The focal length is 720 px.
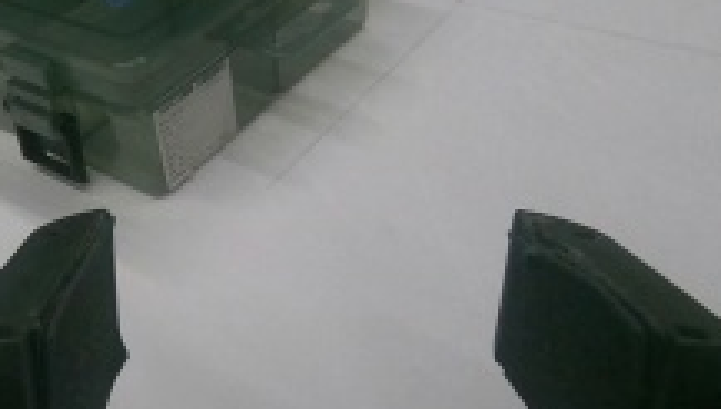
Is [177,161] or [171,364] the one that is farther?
[177,161]

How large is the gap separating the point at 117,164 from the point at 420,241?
0.309 feet

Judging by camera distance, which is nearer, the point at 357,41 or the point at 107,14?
the point at 107,14

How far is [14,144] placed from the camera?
237 mm

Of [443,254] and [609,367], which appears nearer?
[609,367]

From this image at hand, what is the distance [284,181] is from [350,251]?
37 millimetres

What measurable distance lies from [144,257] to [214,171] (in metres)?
0.041

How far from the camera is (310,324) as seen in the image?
0.182 meters

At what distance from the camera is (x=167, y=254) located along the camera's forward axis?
7.84 inches

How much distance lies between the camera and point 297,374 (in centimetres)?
17.0

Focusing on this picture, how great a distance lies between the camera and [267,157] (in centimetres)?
23.2

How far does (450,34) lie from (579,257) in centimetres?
21.3

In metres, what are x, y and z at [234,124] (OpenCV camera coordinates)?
(-0.042, -0.026, 0.236)

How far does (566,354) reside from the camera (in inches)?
3.51

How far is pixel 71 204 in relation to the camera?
0.706ft

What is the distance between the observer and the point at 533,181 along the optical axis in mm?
226

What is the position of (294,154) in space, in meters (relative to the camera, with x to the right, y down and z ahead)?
(-0.022, -0.016, 0.234)
